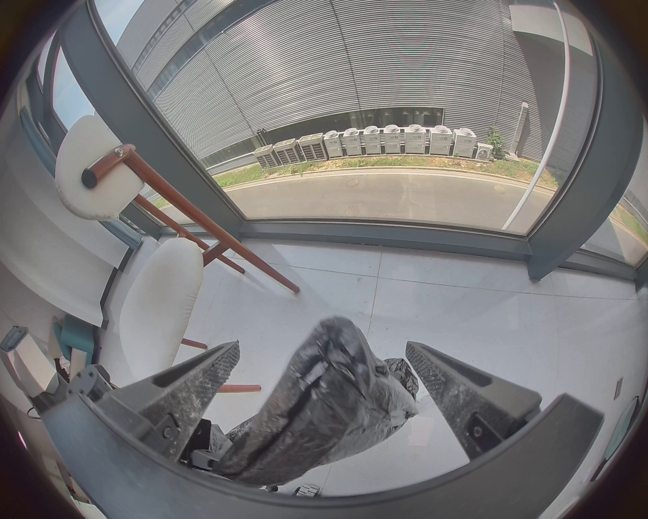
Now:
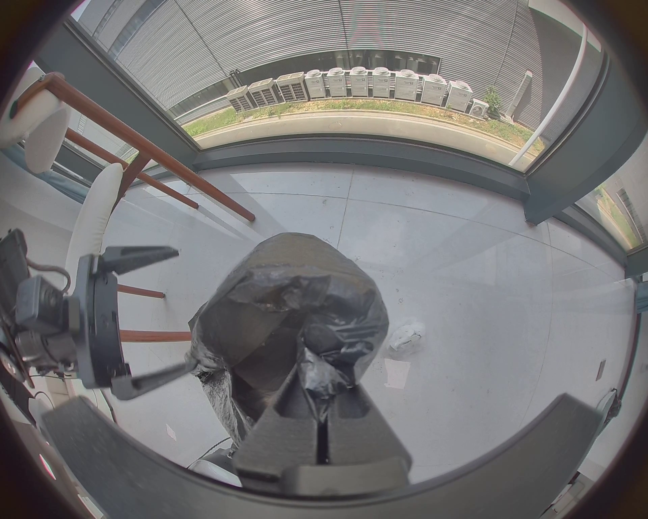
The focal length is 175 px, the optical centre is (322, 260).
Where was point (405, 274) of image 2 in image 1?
[426, 339]
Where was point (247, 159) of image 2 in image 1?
[290, 236]
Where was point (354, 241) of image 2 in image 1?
[384, 313]
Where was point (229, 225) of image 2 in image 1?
[275, 294]
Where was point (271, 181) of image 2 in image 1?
[312, 258]
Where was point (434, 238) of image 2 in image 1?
[449, 307]
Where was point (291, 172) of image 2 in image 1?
[329, 251]
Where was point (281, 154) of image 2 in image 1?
[321, 236]
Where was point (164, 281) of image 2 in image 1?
[207, 334]
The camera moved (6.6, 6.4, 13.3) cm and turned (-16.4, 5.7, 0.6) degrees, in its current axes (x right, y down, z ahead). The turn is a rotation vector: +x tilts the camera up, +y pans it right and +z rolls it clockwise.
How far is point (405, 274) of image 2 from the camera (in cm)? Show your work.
Same point in image 1: (426, 339)
Lens distortion: too large to triangulate
Depth by eye: about 44.5 cm
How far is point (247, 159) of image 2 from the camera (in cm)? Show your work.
Same point in image 1: (290, 236)
Lens distortion: too large to triangulate
Depth by eye: about 61.8 cm
